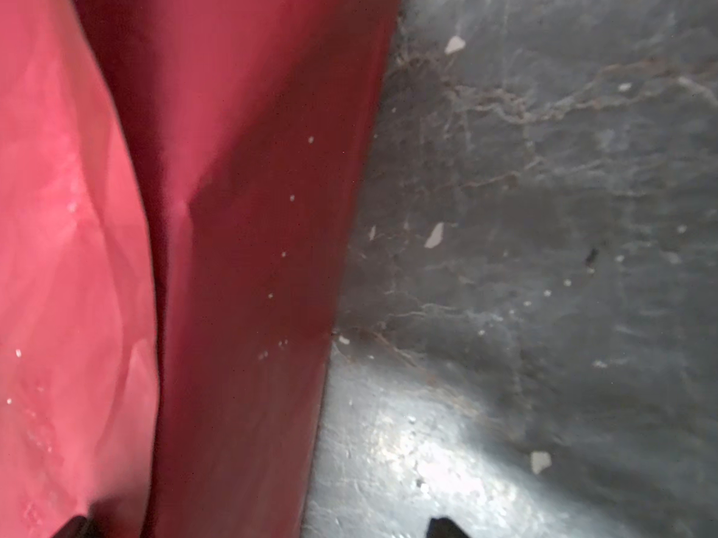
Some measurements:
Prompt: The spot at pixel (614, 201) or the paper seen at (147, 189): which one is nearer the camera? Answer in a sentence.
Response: The paper seen at (147, 189) is closest.

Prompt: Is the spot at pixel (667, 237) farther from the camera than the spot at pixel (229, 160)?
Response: yes

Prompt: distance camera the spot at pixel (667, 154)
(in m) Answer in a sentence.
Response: Its depth is about 0.106 m.

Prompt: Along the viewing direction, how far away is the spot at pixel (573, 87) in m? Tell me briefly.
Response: Depth: 0.111 m.

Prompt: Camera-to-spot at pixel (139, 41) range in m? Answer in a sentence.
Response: The depth is 0.057 m.

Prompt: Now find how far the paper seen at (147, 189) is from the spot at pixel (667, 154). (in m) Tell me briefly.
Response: 0.107 m

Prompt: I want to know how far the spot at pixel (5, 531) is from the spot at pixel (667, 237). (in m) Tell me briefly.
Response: 0.179 m or so.

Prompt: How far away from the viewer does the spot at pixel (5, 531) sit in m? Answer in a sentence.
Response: I'd say 0.090 m.

